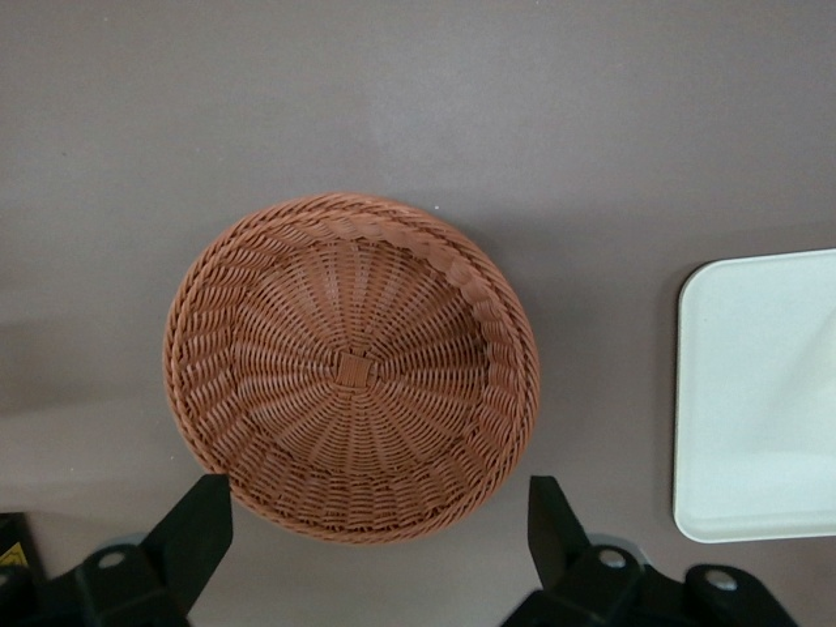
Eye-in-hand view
Q: What's the straight-line gap from fingertip to the tray near (758, 393)? Round it. Write numbers in words.
A: Forty centimetres.
